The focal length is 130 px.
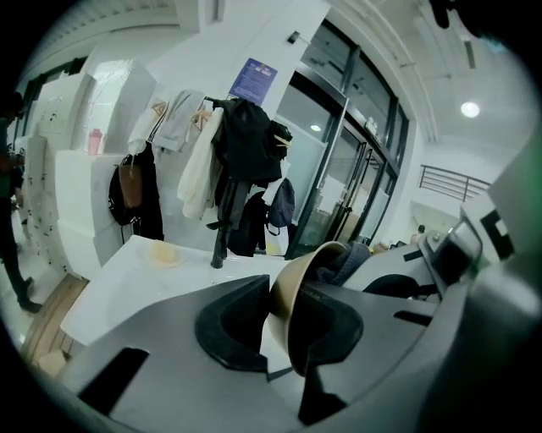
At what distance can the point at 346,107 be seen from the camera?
140.5cm

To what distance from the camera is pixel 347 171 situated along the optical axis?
194.1 cm

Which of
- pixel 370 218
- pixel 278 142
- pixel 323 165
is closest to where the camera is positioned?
pixel 278 142

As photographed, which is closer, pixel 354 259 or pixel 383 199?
pixel 354 259

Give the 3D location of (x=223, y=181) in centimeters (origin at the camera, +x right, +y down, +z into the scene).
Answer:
(-36.6, -24.1, 88.0)

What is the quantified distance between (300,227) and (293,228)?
10.7 cm

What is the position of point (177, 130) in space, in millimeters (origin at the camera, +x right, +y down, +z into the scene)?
(-557, -484, 552)

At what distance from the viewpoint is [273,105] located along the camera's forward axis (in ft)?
3.096

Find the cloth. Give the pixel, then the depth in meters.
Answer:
(349,258), 0.119 meters

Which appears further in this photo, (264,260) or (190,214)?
(190,214)

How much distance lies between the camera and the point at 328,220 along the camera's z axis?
213.1cm

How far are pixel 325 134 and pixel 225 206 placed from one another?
178.6 centimetres

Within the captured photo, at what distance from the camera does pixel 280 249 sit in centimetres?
105.8

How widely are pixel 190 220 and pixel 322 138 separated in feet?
6.454

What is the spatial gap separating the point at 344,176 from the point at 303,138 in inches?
38.26

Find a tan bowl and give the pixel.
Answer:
[298, 283]

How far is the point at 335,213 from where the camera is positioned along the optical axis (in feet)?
7.095

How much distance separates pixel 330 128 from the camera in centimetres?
160.9

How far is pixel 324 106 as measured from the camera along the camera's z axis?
146.8 centimetres
